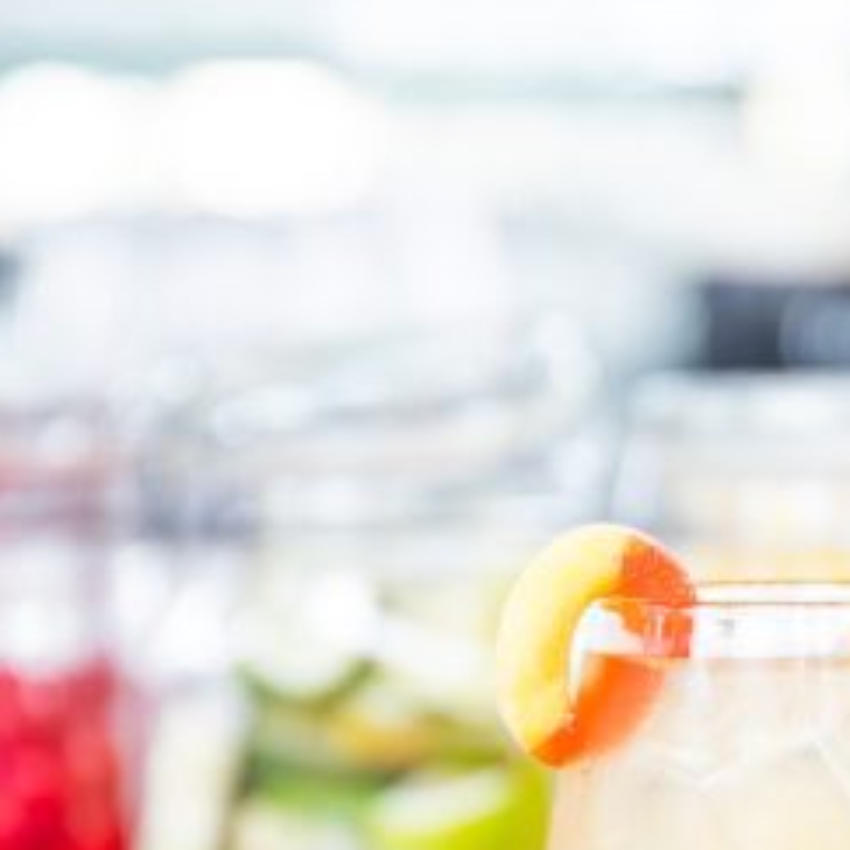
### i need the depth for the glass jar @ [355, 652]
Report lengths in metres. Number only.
1.189

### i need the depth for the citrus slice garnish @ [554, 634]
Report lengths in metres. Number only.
0.836

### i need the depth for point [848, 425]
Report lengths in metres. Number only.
1.217

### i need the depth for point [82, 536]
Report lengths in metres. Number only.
1.214

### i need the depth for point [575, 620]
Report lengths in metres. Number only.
0.838

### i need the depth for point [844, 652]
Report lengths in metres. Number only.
0.822

